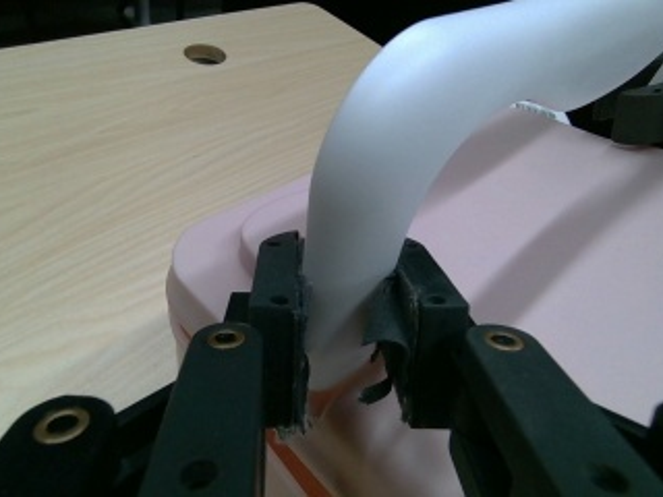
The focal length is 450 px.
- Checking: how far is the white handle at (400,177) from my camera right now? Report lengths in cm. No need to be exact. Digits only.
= 8
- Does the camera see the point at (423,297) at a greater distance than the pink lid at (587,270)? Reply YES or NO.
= NO.
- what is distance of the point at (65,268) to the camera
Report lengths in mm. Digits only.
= 292
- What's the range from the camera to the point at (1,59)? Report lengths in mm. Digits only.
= 424
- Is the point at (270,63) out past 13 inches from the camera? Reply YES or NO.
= YES.
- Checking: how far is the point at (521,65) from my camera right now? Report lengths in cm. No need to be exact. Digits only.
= 8
